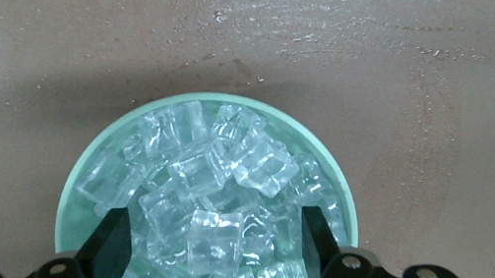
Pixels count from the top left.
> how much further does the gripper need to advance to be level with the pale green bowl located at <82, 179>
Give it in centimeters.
0.5 centimeters
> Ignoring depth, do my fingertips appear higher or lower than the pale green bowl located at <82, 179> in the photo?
lower
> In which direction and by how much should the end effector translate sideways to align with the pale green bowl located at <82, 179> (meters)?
0.059 meters left
